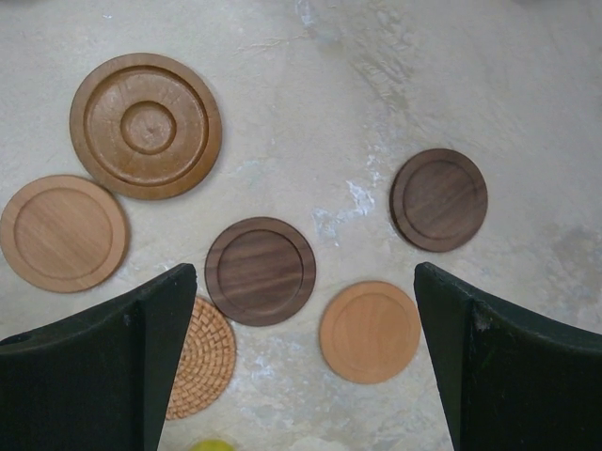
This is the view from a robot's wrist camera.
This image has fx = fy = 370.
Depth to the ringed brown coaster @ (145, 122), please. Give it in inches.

11.1 in

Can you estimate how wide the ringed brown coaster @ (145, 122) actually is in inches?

4.3 in

